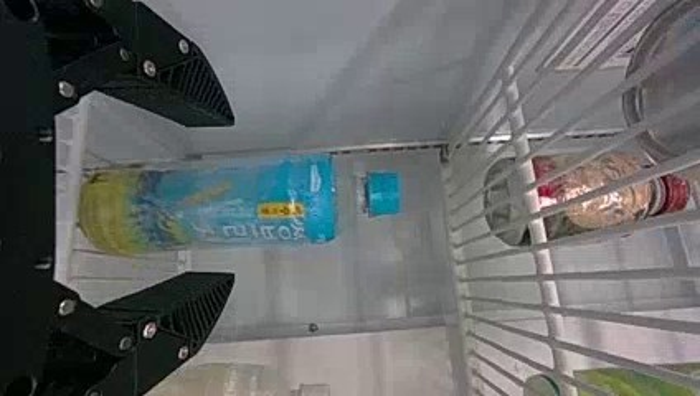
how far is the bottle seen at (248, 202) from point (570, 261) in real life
about 0.363 m
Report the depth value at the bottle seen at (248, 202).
about 0.219 m
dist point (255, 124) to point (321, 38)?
about 0.127 m
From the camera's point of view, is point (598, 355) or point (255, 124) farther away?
point (255, 124)
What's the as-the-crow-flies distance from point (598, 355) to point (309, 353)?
about 0.270 m
